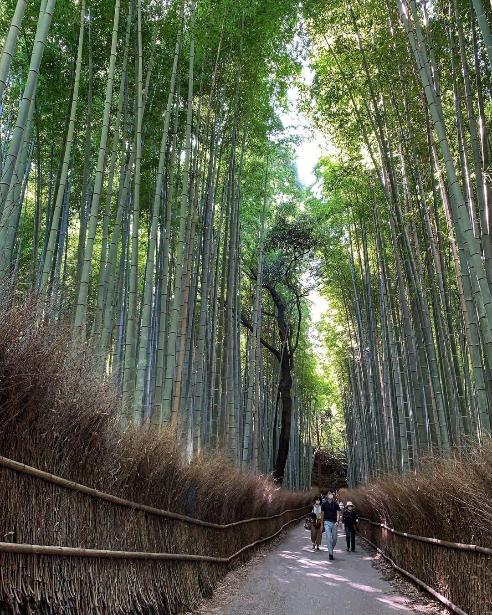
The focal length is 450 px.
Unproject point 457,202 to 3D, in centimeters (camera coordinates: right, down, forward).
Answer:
(137, -68, 292)

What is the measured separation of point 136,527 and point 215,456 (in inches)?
61.6

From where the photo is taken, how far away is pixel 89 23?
4.47m

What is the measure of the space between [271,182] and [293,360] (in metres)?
5.35

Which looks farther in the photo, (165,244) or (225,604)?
(165,244)

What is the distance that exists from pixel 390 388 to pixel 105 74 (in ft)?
22.3

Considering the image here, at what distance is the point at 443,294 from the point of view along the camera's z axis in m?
4.53

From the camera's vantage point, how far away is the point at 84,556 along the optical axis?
2.00 m

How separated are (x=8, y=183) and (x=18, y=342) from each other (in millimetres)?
1054

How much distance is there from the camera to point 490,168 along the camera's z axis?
137 inches

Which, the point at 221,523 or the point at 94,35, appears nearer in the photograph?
the point at 221,523

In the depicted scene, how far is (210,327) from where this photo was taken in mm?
6281

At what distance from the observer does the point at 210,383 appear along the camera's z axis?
652cm

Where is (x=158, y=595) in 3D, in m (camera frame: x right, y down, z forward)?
(-0.52, 1.71, 2.67)

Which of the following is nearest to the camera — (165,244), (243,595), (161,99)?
(243,595)

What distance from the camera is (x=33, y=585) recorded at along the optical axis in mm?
1657

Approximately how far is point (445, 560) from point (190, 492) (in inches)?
71.2

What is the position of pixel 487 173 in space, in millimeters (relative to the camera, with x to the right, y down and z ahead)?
(1761, -976, 3279)

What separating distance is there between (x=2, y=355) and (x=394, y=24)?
5.07m

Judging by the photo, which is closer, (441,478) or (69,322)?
(69,322)

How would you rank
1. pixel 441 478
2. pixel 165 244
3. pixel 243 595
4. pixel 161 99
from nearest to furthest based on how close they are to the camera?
pixel 441 478 < pixel 243 595 < pixel 165 244 < pixel 161 99

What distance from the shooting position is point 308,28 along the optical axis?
5.68m

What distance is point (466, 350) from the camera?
21.9 ft
